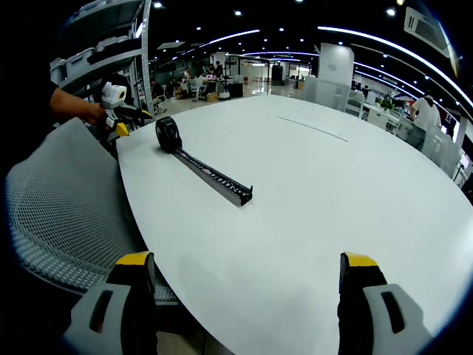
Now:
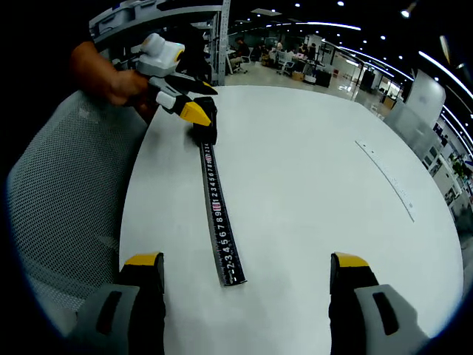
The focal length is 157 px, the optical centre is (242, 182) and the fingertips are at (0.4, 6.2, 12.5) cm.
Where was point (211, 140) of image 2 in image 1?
[178, 146]
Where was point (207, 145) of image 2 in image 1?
[177, 149]
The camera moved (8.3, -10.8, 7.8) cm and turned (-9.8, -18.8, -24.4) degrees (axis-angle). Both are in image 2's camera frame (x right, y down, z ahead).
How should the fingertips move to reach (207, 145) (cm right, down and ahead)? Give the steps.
Same point in image 1: (177, 149)
Lens distortion: too large to triangulate
Depth: about 28.7 cm
Right of the camera: about -6.6 cm
Down from the camera: about -7.1 cm
From the fingertips = (right, down, depth) - fingertips = (-6.6, -7.1, 28.7) - (0.4, 6.2, 12.5) = (-7.0, -13.3, 16.2) cm
Would the fingertips close on that exact spot? no
